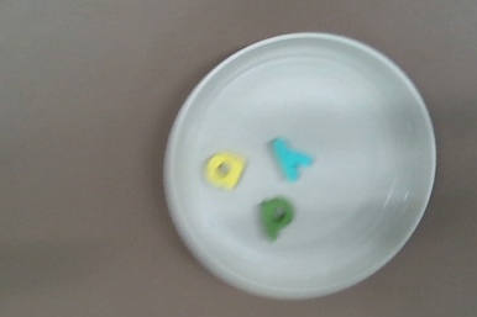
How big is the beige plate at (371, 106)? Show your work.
Actual size ≈ 20.0 cm
Opposite edges: (164, 166), (435, 166)
Apparent size = 435 - 164 = 271 px
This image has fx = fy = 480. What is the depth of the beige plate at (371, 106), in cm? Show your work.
Depth = focal length × actual size / apparent size = 480 × 20.0 / 271 = 35.4 cm
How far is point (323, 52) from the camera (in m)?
0.338
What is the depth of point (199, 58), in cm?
34.9
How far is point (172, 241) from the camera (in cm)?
38.3
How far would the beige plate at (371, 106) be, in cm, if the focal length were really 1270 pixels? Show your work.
Depth = focal length × actual size / apparent size = 1270 × 20.0 / 271 = 93.7 cm
